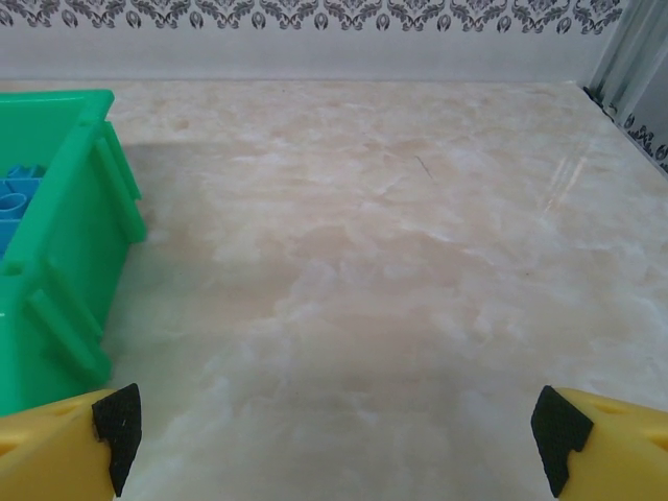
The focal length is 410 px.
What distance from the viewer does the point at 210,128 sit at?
13.16 inches

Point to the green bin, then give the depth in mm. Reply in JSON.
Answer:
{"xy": [72, 261], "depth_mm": 169}

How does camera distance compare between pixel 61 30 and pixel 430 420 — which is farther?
pixel 61 30

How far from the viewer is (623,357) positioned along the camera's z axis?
20.0 cm

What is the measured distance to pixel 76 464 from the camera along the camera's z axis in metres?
0.073

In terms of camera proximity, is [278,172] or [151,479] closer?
[151,479]

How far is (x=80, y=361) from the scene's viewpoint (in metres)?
0.160

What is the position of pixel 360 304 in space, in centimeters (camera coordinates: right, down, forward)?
(1.4, 2.6, 21.9)

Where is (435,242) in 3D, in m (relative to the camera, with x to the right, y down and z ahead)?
(0.062, -0.007, 0.252)

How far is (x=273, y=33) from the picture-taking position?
0.396m

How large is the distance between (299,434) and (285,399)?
17 millimetres

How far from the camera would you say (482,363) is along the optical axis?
197mm

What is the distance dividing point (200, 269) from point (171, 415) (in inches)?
3.28

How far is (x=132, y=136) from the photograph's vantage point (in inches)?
12.83

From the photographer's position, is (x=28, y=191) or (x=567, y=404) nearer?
(x=567, y=404)

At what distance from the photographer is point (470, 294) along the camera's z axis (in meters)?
0.225

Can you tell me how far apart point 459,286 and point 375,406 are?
86 millimetres

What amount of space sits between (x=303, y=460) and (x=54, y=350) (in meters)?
0.103
